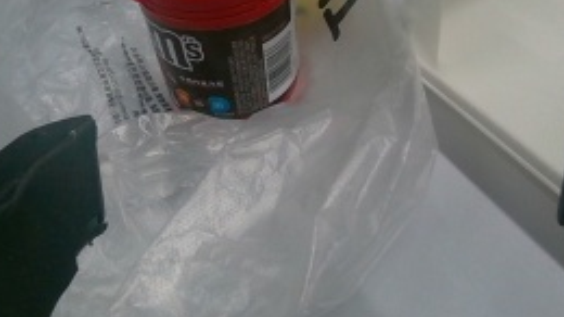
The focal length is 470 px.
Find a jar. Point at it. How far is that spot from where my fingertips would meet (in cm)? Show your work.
Where the fingertips would meet: pixel (324, 131), depth ≈ 11.2 cm
Jar: pixel (215, 11), depth ≈ 16.8 cm
Forward = object depth − fingertip depth = 16.8 − 11.2 = 5.6 cm
Right of the fingertips ≈ -3.4 cm
Down from the fingertips ≈ -3.9 cm
Total distance = √(forward² + right² + down²) = √(5.6² + (-3.4)² + (-3.9)²) = 7.6 cm
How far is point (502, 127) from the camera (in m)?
0.18
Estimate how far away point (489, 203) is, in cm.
18.4
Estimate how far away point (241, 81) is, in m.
0.19
